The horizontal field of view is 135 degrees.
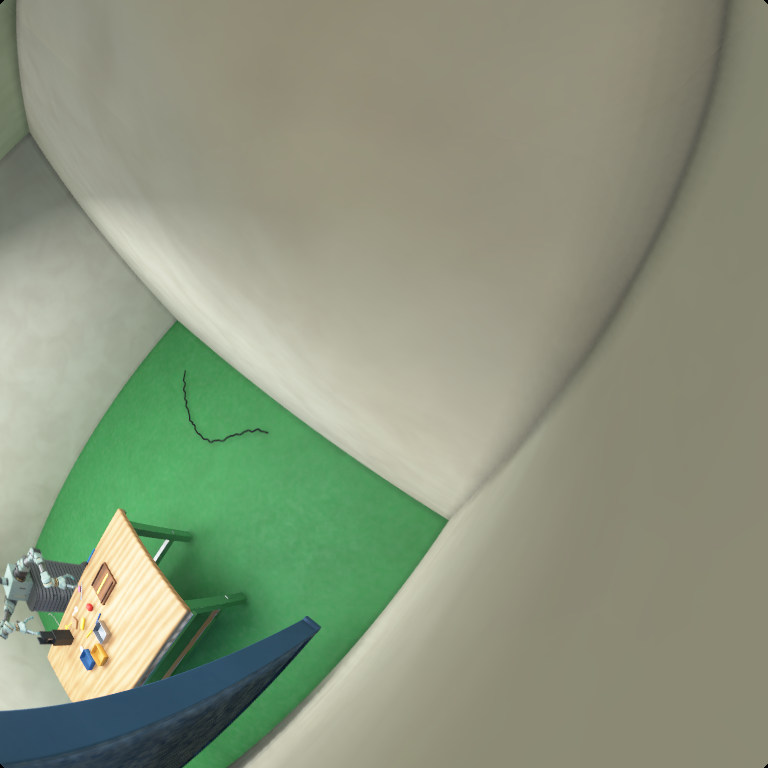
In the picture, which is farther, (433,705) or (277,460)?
(277,460)

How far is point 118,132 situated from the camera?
1.020 feet

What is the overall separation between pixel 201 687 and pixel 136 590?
1.274m

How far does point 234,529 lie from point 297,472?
69.4cm

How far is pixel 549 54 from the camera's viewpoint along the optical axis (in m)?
0.071

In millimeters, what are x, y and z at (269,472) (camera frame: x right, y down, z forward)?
(-872, 674, 2316)

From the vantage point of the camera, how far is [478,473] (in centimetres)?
63.5

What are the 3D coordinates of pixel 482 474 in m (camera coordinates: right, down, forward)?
(0.200, 0.183, 0.623)

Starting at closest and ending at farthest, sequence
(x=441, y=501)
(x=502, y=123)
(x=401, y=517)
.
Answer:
(x=502, y=123), (x=441, y=501), (x=401, y=517)

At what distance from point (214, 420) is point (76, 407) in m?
1.953

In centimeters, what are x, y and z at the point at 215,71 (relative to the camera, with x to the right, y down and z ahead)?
(-13.9, -25.8, 15.3)

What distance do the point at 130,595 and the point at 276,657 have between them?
118.1cm

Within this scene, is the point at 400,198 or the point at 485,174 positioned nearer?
the point at 485,174

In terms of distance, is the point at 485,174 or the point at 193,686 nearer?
the point at 485,174

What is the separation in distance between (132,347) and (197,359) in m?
0.964

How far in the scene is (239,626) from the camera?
5.813 ft

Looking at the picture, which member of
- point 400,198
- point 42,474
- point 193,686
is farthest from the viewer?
point 42,474

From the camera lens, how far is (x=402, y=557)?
1.923 m

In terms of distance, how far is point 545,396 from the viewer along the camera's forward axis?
11.04 inches

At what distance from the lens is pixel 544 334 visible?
220mm

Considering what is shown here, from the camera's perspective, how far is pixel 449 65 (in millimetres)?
99

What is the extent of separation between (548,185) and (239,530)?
2615 mm

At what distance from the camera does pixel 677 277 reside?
70 millimetres
